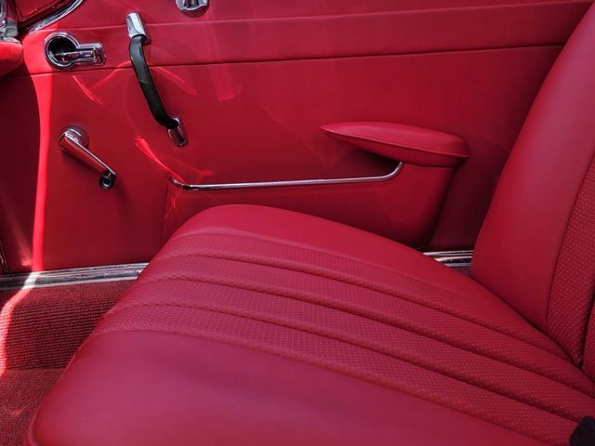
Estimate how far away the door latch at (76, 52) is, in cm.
75.3
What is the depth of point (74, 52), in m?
0.741
